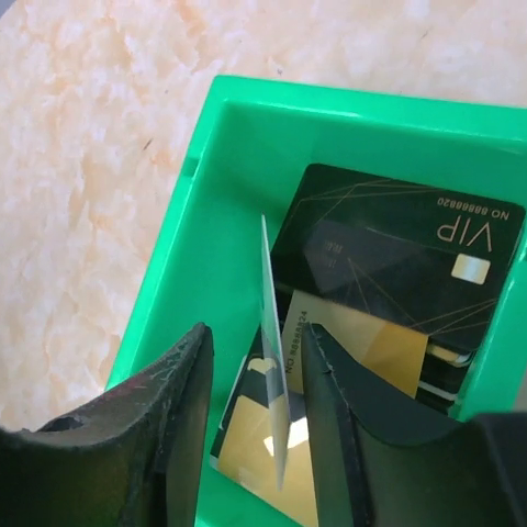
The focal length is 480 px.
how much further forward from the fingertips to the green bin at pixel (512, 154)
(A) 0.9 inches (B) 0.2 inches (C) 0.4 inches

(A) 0.9 inches

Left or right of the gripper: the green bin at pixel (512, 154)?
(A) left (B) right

(B) right

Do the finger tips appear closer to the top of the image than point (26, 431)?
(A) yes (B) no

(A) yes

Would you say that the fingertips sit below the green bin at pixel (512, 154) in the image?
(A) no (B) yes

(B) yes

